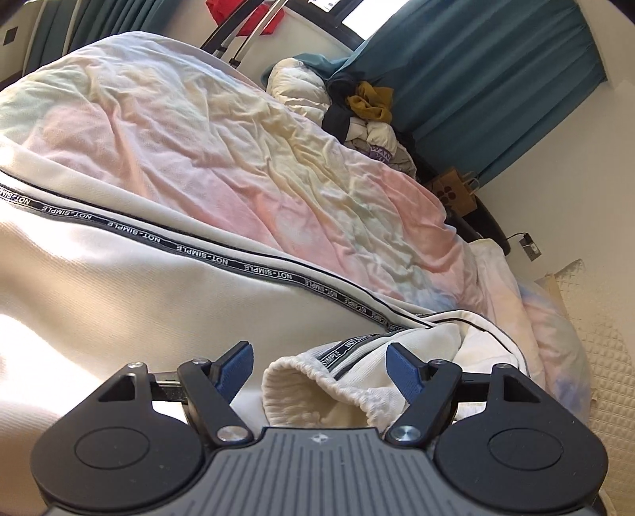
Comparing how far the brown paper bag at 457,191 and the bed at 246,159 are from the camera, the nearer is the bed.
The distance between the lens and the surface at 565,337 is 0.792 meters.
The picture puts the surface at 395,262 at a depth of 0.527 meters.
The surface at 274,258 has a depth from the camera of 0.257 meters.
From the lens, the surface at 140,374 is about 0.082 meters away.
